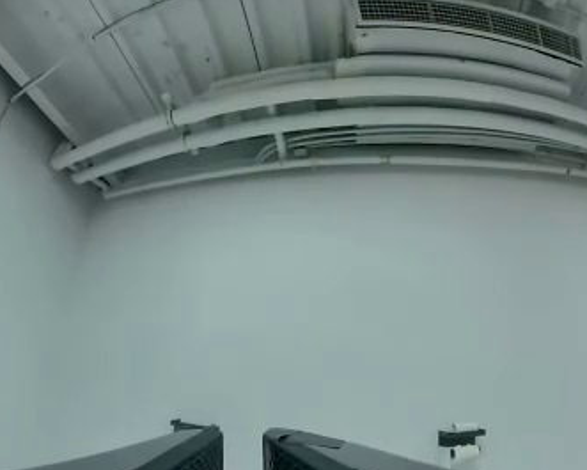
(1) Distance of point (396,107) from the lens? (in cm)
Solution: 137.1 cm.
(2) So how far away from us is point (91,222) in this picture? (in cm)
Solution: 169.7 cm.
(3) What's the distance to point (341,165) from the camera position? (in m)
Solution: 1.684 m.
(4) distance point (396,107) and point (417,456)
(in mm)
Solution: 1601 mm.
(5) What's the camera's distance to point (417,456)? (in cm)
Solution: 80.6 cm.
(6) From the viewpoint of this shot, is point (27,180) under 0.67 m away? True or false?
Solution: False.
